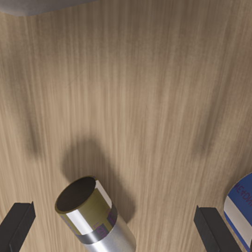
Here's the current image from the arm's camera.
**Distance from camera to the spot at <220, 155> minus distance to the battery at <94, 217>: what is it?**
Subtracting the depth of the battery at <94, 217> from that of the spot at <220, 155> gives 2.5 cm.

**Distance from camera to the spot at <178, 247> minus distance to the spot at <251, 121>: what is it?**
Subtracting the depth of the spot at <251, 121> from that of the spot at <178, 247> gives 4.1 cm.

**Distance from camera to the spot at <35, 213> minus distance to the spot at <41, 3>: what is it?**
Subtracting the depth of the spot at <41, 3> from that of the spot at <35, 213> gives 6.8 cm.

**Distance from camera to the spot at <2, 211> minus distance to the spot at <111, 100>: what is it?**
Subtracting the depth of the spot at <111, 100> from that of the spot at <2, 211> gives 2.8 cm.

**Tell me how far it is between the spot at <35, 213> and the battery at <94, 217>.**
The distance of the spot at <35, 213> from the battery at <94, 217> is about 6.6 cm.

